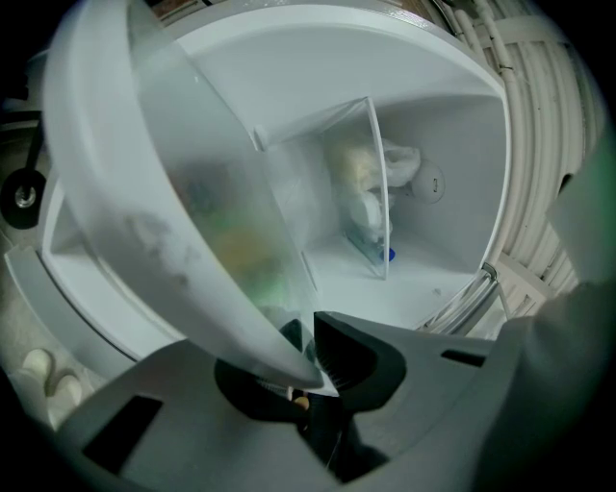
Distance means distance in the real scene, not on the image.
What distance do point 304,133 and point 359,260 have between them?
16.78 inches

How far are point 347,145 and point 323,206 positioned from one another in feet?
0.785

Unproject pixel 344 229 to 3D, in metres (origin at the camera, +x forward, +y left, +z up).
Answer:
(0.586, -0.145, 0.063)

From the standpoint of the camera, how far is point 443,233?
13.26 inches

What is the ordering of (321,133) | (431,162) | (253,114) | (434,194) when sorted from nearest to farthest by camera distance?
(253,114), (431,162), (434,194), (321,133)

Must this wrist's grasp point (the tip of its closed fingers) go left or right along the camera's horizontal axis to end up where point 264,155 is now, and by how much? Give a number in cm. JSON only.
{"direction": "left", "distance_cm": 14.6}

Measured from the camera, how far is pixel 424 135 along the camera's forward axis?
258mm

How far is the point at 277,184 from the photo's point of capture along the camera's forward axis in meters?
0.455

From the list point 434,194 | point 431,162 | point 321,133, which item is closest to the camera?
point 431,162

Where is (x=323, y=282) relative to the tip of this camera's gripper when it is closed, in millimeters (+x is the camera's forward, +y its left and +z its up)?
(321, -38, -61)

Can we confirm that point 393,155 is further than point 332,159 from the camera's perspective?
No

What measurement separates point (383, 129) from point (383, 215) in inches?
12.49

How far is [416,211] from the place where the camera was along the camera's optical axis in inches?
16.33

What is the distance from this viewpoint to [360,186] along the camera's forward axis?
349 mm

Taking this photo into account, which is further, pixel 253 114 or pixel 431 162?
pixel 431 162

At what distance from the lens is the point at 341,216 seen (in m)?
0.566

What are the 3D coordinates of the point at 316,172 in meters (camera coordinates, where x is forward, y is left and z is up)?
(0.469, -0.026, 0.248)

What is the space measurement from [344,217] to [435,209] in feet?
1.018

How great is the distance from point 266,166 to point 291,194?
123 millimetres

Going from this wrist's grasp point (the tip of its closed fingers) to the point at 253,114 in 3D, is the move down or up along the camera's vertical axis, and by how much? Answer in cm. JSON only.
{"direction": "up", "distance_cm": 22.8}

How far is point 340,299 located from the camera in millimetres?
367

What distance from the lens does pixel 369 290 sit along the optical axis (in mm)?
360

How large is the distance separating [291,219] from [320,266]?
199mm

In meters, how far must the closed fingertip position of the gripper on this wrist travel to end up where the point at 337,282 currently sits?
0.319

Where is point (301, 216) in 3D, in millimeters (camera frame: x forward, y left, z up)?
(530, 26, 103)

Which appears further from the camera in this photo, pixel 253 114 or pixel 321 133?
pixel 321 133

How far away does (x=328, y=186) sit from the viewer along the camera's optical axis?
50.5cm
